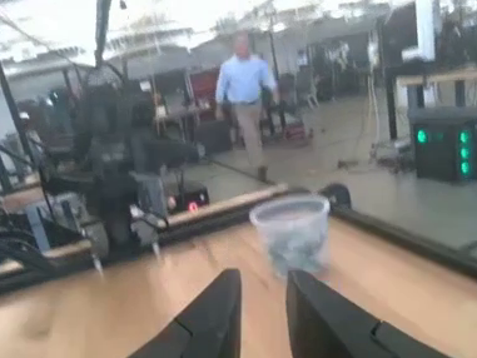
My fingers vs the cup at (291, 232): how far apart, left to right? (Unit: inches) 3 inches to the right.
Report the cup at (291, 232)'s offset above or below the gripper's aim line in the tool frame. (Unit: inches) 5 inches down.
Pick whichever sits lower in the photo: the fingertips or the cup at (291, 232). The fingertips.
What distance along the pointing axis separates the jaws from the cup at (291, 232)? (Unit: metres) 0.37 metres.
